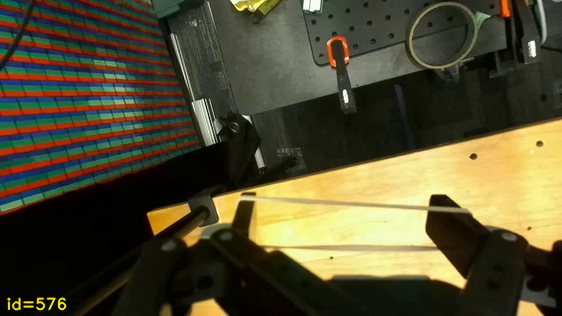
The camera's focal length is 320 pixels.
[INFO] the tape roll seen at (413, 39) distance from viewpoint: 529 mm
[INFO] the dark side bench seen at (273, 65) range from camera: 603 mm
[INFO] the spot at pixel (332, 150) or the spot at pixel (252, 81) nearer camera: The spot at pixel (252, 81)
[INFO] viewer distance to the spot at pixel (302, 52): 583 mm
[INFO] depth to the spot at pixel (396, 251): 511 mm
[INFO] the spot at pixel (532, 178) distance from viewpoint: 445 mm
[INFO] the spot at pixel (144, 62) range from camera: 1202 mm
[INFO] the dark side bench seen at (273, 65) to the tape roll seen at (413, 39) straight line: 244 mm
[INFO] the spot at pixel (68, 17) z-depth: 914 mm
